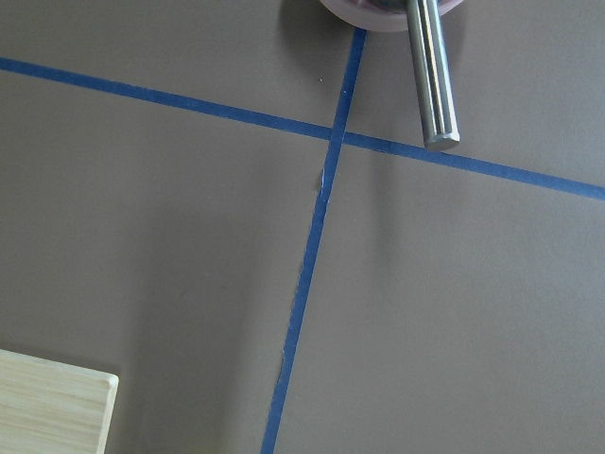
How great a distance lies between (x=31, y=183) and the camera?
35.6 cm

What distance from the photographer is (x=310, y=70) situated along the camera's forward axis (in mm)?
360

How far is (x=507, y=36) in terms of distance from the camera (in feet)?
1.19

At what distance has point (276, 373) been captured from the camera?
0.35 metres

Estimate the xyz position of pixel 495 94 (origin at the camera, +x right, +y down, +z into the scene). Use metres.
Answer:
(0.159, -0.109, 0.361)

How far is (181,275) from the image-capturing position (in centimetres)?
35.5

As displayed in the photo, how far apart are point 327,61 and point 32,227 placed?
27.6 cm

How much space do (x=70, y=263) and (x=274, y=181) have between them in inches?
7.02

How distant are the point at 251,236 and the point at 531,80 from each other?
0.27 metres

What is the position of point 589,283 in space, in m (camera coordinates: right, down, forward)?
(0.234, 0.047, 0.358)

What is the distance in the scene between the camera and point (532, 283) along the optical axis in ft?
1.17

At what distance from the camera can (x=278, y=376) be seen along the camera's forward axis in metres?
0.35

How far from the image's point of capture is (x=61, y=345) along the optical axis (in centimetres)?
35.2

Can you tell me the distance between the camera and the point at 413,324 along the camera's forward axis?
355 mm

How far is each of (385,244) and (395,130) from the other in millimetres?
94

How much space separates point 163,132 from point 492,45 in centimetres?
28.1

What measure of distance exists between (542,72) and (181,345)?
0.37 meters

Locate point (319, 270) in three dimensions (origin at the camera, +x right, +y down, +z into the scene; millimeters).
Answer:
(13, 36, 356)
